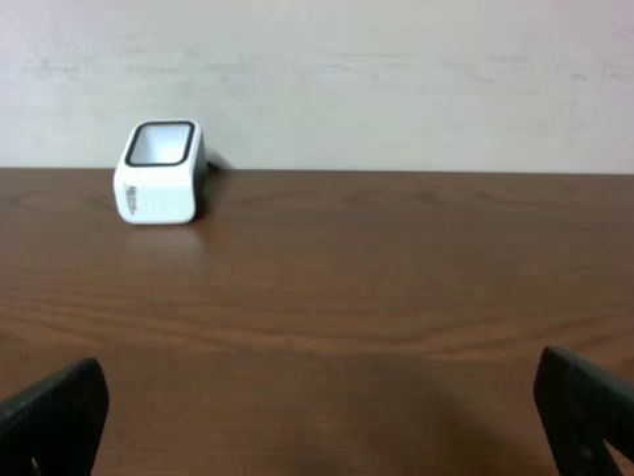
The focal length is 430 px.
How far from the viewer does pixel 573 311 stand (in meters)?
0.358

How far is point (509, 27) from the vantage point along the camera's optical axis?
0.512m

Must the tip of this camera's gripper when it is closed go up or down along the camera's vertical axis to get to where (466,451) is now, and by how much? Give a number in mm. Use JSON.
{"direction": "down", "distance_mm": 92}

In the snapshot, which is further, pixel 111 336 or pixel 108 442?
pixel 111 336

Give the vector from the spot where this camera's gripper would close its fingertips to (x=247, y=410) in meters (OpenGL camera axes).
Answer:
(-0.044, -0.079, -0.186)

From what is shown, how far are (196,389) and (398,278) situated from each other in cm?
20.2

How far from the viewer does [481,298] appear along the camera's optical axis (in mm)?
374

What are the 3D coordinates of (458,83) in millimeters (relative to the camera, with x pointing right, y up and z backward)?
(182, 197, -548)

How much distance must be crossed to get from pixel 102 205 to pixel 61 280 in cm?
15.6

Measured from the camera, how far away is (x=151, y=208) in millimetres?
476

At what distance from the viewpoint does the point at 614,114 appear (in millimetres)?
557

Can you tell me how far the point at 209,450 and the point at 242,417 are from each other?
0.092ft

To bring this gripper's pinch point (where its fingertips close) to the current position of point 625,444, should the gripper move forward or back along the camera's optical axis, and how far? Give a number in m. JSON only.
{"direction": "back", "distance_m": 0.027}

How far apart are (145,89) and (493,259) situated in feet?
1.587

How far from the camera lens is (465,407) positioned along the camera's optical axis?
280 mm

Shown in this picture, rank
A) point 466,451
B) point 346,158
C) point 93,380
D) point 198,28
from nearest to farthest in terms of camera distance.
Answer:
point 93,380 → point 466,451 → point 198,28 → point 346,158

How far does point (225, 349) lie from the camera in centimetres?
32.5

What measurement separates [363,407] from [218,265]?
20.9 cm

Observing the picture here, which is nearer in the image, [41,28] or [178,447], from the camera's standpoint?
[178,447]

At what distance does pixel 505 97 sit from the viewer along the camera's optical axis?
0.553 metres

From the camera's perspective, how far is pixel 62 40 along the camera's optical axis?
0.544m

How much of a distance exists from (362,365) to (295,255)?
15.4 centimetres

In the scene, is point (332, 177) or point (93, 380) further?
point (332, 177)

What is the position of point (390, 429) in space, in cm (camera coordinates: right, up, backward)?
(4.6, -11.9, -26.7)

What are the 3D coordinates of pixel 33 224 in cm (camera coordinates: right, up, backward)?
(-33.1, 1.6, -49.2)

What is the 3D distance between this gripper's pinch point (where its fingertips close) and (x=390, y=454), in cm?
19.0

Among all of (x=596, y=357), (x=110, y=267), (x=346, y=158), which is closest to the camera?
(x=596, y=357)
